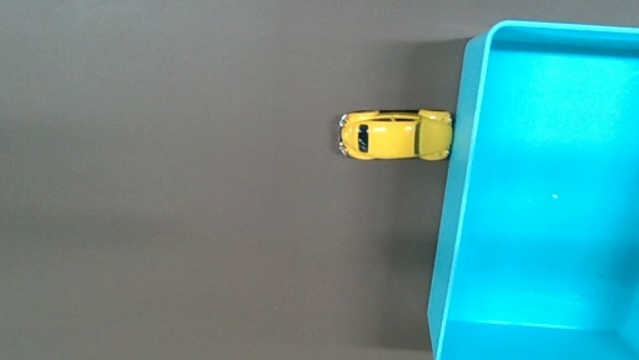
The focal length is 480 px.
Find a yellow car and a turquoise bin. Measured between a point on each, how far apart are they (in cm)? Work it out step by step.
Yellow car: pixel (376, 134), depth: about 44.6 cm
Turquoise bin: pixel (573, 285), depth: about 51.6 cm
Offset in the image plane: about 26.8 cm
Depth offset = 51.6 - 44.6 = 7.0 cm
Straight-line distance = sqrt(offset in the image plane^2 + depth offset^2) = sqrt(26.8^2 + 7.0^2) = 27.7 cm
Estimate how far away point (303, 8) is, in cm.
44.0
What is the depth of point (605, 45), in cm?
42.6
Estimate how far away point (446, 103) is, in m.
0.464
